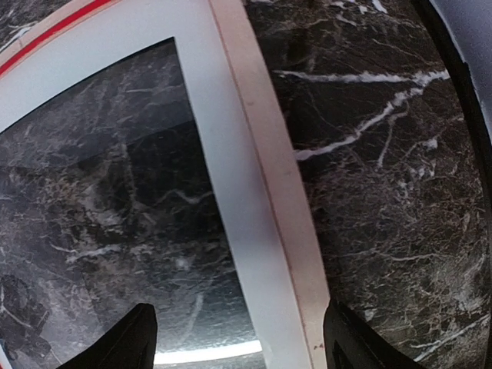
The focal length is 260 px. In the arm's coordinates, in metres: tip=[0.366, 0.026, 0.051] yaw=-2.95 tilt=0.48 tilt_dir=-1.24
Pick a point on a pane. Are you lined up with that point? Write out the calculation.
Pane: at (111, 227)
Going straight down, the gripper lands at: (246, 284)
Error right in the image ≈ -0.079 m
Error up in the image ≈ 0.029 m
Image right, in the arm's axes = (cos(yaw), sin(yaw)) = (cos(-2.95), sin(-2.95)) = (-0.982, -0.190)
Image up, in the arm's axes = (-sin(yaw), cos(yaw)) = (0.190, -0.982)
Move = error right × image right + error up × image up = -0.079 × (-0.982, -0.190) + 0.029 × (0.190, -0.982) = (0.083, -0.013) m
Goal = tip + move = (0.366, 0.026) + (0.083, -0.013) = (0.449, 0.013) m
Length of the move = √(0.083² + (-0.013)²) = 0.084 m
Lined up (within 0.02 m)? 0.084 ≥ 0.02, so no
